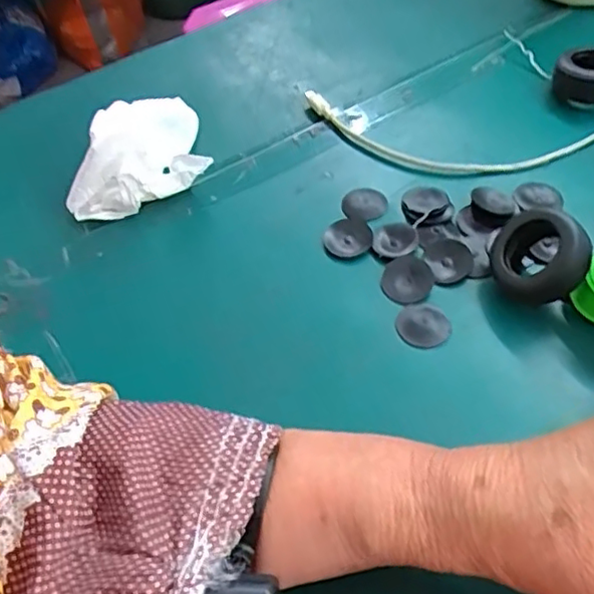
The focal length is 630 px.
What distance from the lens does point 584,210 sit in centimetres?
39.3

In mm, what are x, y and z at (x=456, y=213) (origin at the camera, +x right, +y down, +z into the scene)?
(96, -51, 383)

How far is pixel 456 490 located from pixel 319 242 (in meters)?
0.19

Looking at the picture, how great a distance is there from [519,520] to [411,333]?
149 millimetres

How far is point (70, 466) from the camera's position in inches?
8.48

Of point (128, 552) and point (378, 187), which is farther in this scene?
point (378, 187)

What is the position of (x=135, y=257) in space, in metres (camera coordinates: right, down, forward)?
(-0.095, -0.023, 0.375)

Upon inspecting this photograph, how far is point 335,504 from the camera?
0.22 m

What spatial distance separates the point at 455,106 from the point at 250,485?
1.067ft

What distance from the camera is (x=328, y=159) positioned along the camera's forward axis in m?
0.42

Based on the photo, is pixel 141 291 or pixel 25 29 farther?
pixel 25 29

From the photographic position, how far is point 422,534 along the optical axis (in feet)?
0.70

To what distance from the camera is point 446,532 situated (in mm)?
209

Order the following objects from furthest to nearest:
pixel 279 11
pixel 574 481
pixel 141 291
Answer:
pixel 279 11 → pixel 141 291 → pixel 574 481

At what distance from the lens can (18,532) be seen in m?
0.21

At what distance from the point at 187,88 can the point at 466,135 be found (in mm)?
199

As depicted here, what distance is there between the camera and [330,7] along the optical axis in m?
0.48

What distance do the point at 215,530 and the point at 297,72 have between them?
36.1 cm

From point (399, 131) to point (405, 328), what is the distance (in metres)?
0.17

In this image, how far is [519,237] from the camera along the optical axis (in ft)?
1.14

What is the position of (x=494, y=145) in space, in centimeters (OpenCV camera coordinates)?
(13.4, -10.3, 43.2)

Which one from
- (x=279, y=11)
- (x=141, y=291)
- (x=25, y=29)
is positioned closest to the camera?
(x=141, y=291)

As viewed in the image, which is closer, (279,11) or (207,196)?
(207,196)
